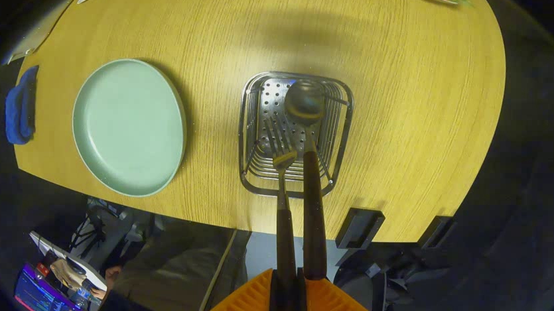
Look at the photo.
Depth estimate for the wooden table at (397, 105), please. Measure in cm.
23.2 cm
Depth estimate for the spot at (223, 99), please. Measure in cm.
24.3 cm
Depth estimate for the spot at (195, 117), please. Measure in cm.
25.4 cm
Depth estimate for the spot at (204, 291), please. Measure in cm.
32.9 cm
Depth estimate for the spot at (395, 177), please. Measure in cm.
26.4 cm
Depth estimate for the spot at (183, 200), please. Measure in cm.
29.3 cm
